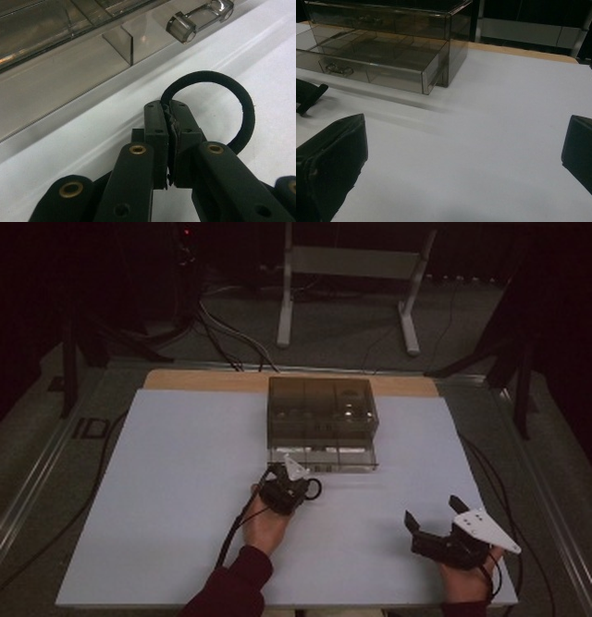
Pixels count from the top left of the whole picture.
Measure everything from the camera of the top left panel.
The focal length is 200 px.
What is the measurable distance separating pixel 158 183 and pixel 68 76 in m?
0.050

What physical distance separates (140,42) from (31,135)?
8.0 centimetres

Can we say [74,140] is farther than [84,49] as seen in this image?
Yes

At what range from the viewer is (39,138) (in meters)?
0.110

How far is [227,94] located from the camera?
128 mm

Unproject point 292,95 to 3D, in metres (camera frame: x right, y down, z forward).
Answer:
(0.092, -0.010, 0.129)

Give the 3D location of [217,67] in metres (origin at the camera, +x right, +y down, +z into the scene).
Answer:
(0.048, -0.030, 0.139)

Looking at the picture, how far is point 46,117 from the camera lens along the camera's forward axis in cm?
11.7

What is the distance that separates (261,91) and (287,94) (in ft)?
0.054

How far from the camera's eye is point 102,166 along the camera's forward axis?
0.340 feet

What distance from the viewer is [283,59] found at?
5.69 inches

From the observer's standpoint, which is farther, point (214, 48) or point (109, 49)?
point (214, 48)

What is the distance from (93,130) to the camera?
11.4cm

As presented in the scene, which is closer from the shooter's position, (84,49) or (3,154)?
(84,49)

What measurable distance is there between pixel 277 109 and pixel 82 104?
0.120 metres

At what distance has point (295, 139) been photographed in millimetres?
114

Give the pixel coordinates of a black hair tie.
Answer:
(245, 108)

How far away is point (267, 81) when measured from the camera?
13.5 centimetres
